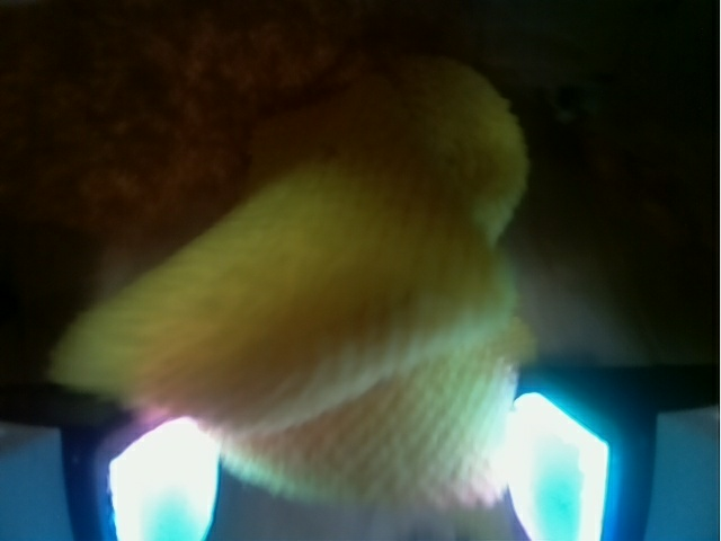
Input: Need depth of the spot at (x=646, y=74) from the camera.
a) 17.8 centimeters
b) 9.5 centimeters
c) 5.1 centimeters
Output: b) 9.5 centimeters
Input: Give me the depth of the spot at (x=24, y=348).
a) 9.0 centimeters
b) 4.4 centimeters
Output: a) 9.0 centimeters
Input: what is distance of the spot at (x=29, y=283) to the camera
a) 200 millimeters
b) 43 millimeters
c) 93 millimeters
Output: c) 93 millimeters
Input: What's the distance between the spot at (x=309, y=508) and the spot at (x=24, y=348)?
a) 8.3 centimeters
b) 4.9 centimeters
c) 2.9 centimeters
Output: a) 8.3 centimeters
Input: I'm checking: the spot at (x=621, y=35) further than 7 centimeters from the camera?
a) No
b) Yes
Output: b) Yes
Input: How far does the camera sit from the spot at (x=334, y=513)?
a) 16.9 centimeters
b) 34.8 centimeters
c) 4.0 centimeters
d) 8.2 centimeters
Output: d) 8.2 centimeters
